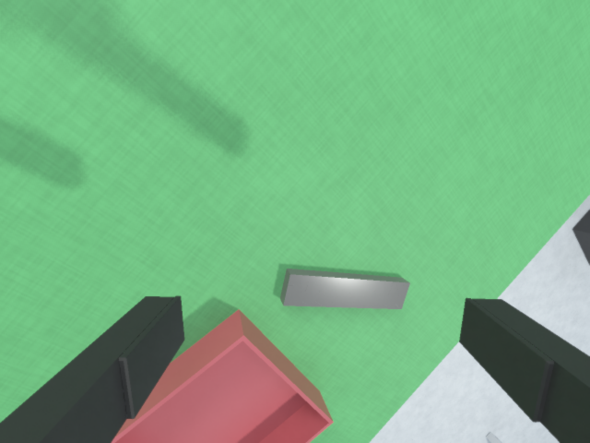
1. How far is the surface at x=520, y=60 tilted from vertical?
90°.
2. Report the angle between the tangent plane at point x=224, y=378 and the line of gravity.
90°.
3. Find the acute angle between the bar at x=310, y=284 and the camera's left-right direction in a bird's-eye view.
13°.
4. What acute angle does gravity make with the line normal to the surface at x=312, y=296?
0°.
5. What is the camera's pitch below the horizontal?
67°.
